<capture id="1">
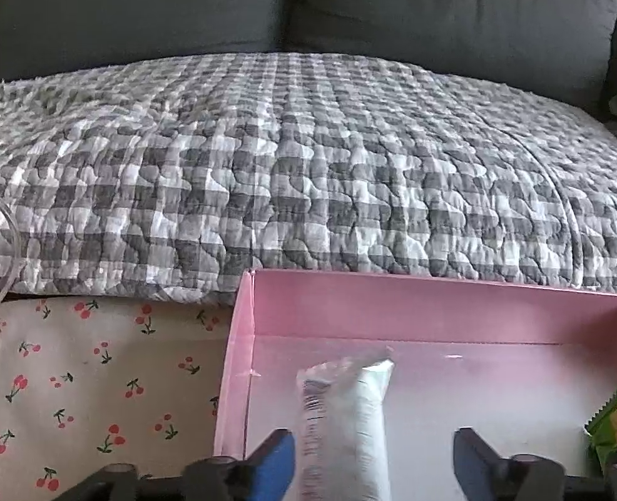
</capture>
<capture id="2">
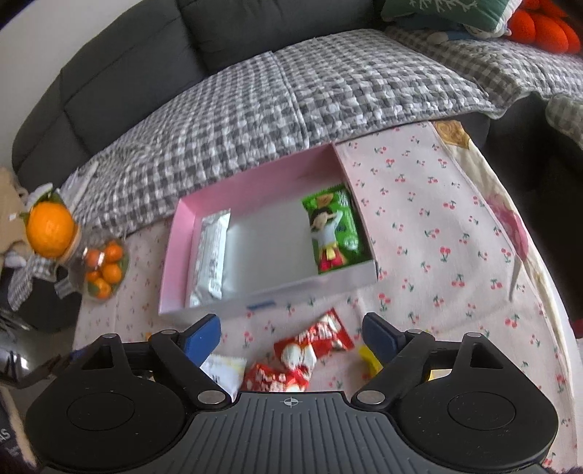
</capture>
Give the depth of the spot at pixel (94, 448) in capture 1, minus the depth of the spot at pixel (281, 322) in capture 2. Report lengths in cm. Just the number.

-9.0

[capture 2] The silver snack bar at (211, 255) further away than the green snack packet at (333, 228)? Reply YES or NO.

YES

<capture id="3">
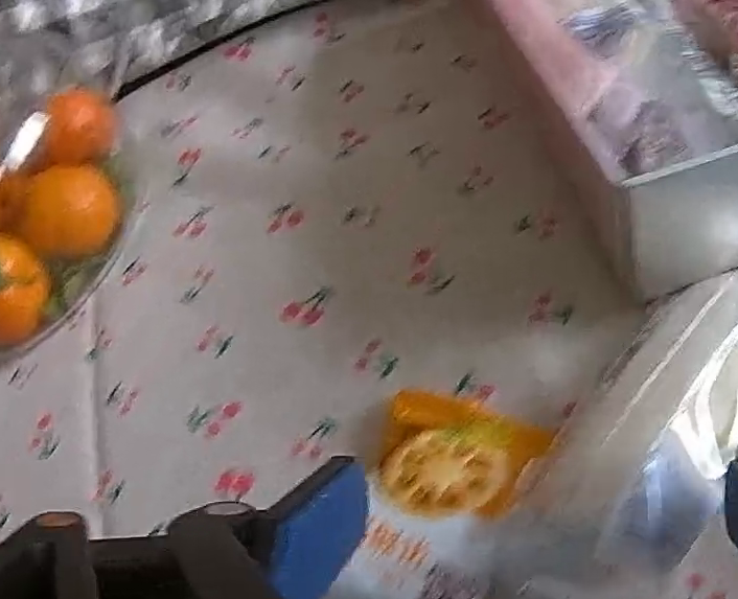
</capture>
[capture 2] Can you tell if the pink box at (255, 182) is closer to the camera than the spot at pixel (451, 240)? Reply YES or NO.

NO

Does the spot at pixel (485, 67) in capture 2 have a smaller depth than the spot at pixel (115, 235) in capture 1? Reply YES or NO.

NO

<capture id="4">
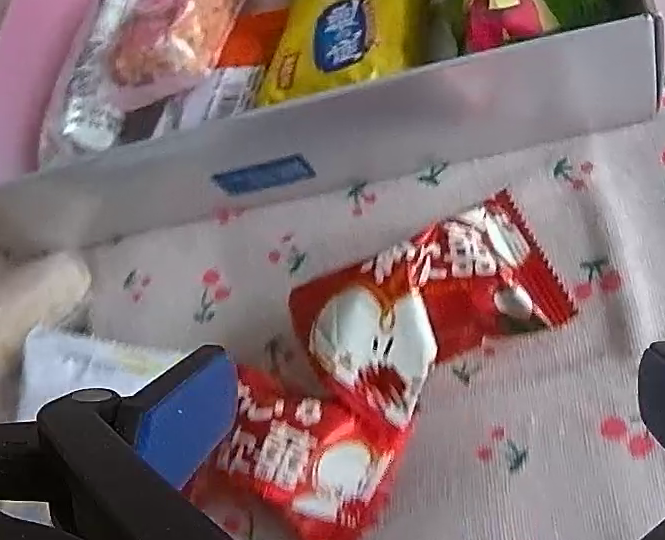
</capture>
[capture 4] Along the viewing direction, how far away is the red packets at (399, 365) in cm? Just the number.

18.0

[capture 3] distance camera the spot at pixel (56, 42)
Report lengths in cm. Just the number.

30.7

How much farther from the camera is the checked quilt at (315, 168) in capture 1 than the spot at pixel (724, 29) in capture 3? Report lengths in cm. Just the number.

8.0

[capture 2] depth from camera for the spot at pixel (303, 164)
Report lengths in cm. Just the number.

36.8

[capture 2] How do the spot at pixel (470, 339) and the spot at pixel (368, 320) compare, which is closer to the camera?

spot at pixel (470, 339)

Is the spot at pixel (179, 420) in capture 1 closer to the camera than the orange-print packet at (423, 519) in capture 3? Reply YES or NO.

NO

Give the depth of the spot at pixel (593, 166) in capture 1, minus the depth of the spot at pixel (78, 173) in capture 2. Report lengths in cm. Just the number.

-40.3

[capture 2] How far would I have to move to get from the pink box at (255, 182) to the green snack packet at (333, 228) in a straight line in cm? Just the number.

17.1

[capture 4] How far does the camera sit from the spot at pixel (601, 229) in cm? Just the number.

19.9

